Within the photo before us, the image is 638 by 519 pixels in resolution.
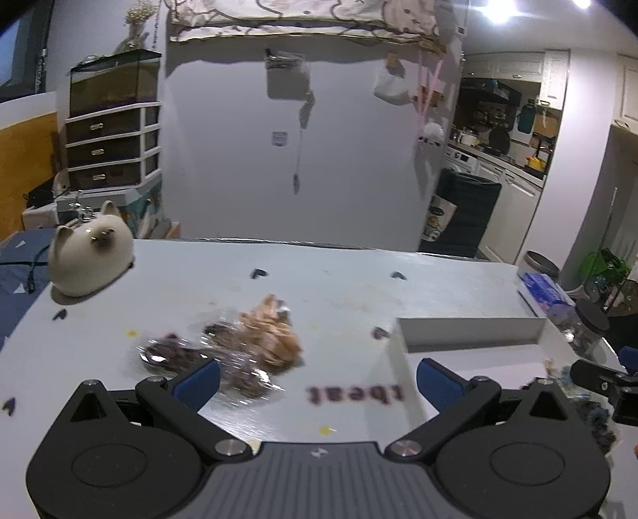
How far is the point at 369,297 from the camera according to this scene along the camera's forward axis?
0.486 meters

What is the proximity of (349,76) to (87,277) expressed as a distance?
1023 mm

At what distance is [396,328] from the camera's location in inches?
14.02

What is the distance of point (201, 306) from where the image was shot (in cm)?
41.5

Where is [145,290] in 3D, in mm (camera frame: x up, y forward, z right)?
(2, 425, -280)

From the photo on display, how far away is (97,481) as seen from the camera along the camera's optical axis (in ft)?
0.126

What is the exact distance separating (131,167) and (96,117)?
240 mm

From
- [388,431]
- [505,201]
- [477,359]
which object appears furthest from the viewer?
[505,201]

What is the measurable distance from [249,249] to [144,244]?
225mm

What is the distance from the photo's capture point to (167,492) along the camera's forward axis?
1.65 inches

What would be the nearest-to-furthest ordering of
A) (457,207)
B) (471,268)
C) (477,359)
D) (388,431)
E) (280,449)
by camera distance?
(280,449)
(388,431)
(477,359)
(471,268)
(457,207)

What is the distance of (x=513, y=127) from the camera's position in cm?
216.2

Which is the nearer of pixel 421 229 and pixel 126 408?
pixel 126 408

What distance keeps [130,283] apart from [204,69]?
869 mm

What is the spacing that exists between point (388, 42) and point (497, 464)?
1.209 meters

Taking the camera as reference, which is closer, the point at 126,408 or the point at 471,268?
the point at 126,408

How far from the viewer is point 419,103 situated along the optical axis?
92.5 centimetres

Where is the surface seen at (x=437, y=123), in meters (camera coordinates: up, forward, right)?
(0.668, 0.975, 0.472)

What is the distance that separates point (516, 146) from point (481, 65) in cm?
89.3

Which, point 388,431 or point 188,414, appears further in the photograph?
point 388,431

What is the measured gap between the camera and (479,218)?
132.2cm

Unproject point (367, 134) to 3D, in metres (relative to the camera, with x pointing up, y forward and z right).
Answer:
(0.600, 1.012, 0.187)

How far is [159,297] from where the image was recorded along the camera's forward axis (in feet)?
1.370
